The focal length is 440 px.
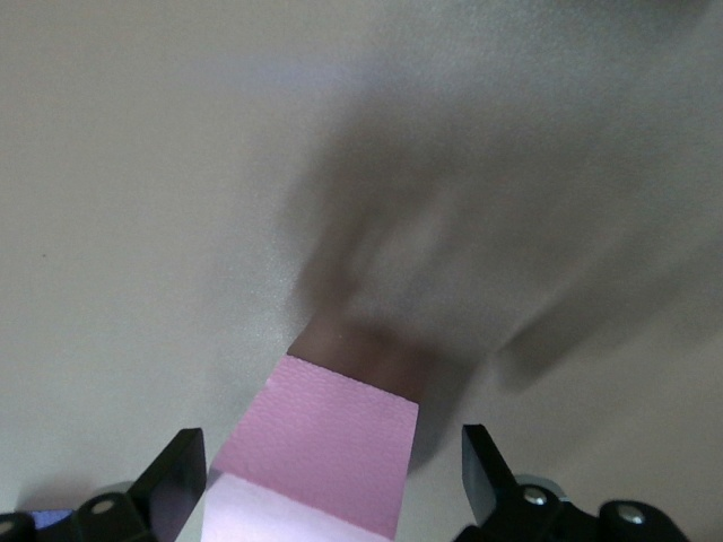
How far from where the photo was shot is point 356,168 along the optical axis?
14.2cm

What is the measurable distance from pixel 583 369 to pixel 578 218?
56mm

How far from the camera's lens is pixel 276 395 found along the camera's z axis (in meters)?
0.160

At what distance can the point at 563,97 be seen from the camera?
120mm

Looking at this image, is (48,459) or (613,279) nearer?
(613,279)

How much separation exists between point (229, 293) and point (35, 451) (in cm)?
19.1

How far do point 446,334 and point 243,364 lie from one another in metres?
0.089

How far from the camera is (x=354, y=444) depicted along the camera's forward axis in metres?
0.149

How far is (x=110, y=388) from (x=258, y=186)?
0.143 meters

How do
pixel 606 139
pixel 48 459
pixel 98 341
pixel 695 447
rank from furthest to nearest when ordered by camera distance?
1. pixel 48 459
2. pixel 98 341
3. pixel 695 447
4. pixel 606 139

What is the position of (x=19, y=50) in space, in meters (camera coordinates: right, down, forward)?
(-0.120, -0.078, 0.151)

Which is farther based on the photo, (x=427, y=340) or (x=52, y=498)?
(x=52, y=498)

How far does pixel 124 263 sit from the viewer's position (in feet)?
0.593

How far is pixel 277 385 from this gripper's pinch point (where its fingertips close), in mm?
28

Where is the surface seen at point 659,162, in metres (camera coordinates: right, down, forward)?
(0.082, -0.031, 0.121)

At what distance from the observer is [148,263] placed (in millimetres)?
178

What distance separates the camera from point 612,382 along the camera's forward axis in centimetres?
15.3

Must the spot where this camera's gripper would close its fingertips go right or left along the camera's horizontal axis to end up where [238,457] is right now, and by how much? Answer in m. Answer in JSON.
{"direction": "left", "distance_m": 0.028}

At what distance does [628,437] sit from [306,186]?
14.9 cm

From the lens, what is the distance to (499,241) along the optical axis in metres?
0.141

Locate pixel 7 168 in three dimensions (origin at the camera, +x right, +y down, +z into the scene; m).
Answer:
(-0.143, -0.042, 0.174)

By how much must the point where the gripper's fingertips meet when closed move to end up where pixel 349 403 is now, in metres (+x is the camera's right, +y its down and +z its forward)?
(0.005, -0.010, 0.002)

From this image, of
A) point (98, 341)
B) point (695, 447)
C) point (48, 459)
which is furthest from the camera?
point (48, 459)

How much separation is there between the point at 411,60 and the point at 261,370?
0.135 m

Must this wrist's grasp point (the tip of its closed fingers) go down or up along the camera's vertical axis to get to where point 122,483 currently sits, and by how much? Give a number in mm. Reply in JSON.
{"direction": "down", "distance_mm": 59}

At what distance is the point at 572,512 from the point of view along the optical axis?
0.104 metres

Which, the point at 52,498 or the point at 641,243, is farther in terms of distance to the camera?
the point at 52,498
